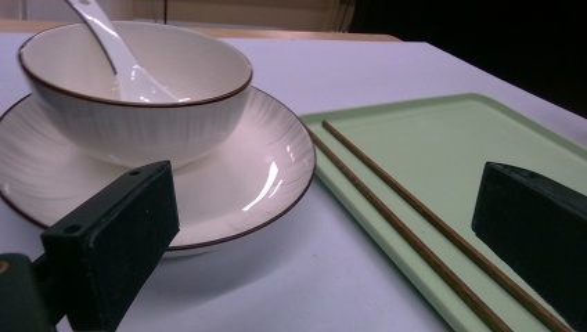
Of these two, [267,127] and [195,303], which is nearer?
[195,303]

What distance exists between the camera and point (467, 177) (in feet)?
0.932

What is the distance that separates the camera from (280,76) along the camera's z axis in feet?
1.197

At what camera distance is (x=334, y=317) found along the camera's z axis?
0.154 meters

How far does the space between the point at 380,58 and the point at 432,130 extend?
23.1 cm

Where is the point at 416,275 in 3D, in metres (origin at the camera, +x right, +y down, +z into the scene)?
(0.072, 0.065, 0.176)

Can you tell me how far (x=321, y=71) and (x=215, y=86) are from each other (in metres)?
0.235

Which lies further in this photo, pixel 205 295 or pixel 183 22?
pixel 183 22

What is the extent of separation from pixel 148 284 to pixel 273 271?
63mm

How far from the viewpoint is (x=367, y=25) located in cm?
131.4

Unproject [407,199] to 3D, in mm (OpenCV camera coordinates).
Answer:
(89, 26, 236)

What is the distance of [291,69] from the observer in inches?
15.26

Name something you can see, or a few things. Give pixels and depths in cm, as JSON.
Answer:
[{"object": "chopsticks", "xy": [410, 231], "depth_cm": 20.5}, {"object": "spoon", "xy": [115, 51], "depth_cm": 18.5}, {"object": "plate", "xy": [265, 172], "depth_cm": 21.6}]

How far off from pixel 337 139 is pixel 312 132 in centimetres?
2.6

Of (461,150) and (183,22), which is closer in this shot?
(461,150)

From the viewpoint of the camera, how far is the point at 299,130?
229 millimetres

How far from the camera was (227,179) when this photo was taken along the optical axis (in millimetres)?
205

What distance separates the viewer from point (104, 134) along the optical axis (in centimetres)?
13.4
